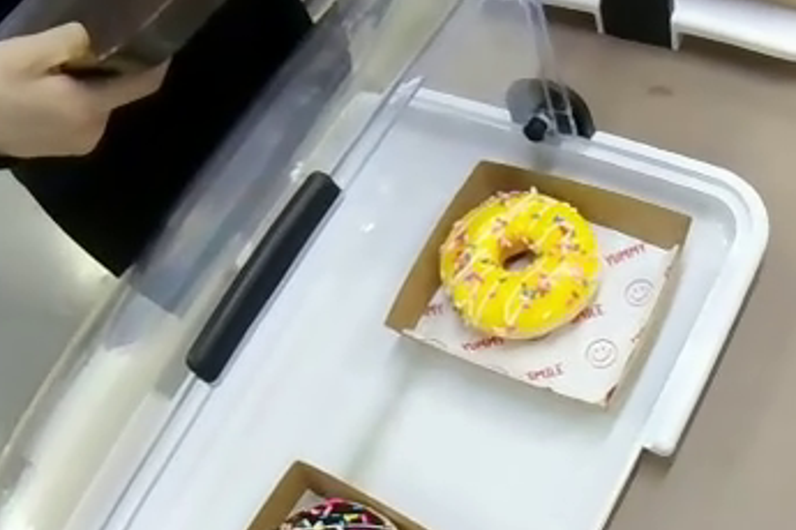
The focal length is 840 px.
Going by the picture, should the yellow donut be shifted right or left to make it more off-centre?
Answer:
right
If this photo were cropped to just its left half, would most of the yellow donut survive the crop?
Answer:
no
